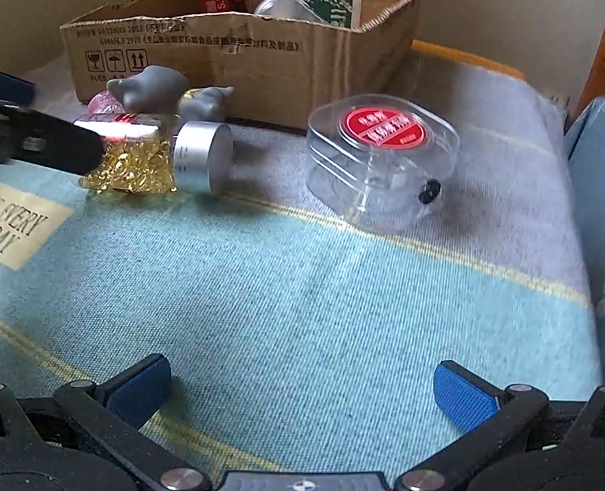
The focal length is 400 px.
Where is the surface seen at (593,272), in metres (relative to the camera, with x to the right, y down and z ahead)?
(0.516, 0.040, 0.590)

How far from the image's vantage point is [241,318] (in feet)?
0.56

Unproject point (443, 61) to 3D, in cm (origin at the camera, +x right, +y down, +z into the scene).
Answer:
(15.6, -20.6, 40.3)

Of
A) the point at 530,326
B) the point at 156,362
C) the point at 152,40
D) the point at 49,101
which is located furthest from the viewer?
the point at 49,101

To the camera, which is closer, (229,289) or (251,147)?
(229,289)

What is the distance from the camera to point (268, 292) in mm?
179

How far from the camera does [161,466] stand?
0.06 metres

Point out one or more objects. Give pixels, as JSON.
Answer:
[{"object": "clear case", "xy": [384, 159]}]

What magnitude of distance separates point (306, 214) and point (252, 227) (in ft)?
0.10

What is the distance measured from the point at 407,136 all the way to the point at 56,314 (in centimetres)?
19.4

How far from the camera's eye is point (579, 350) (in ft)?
0.52

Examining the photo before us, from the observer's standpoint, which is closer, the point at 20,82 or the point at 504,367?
the point at 504,367

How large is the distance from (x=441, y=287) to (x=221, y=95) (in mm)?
163

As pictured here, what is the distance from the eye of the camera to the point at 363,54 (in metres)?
0.22

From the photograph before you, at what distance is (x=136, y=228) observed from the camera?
0.20 meters

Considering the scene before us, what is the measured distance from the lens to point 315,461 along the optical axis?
0.418ft

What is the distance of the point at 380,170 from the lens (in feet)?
0.60

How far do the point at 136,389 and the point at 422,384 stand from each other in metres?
0.10
